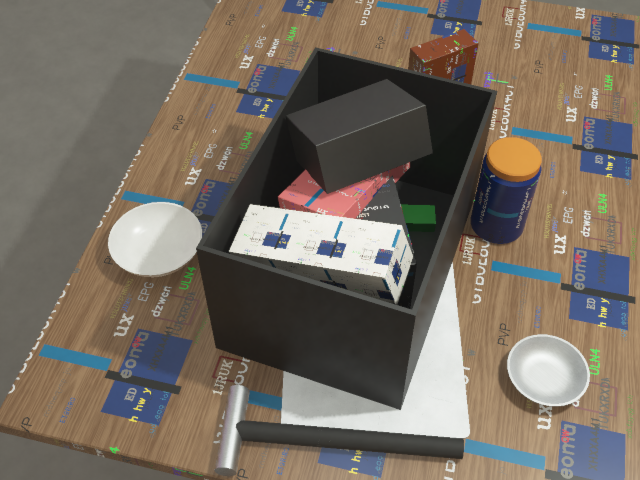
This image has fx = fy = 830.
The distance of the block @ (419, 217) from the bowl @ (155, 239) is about 392 mm.
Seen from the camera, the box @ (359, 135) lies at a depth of 1014 mm.
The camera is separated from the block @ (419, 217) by 1224 mm.
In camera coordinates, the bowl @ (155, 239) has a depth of 1228 mm.
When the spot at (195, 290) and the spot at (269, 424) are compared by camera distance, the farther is the spot at (195, 290).
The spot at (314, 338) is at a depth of 998 mm.
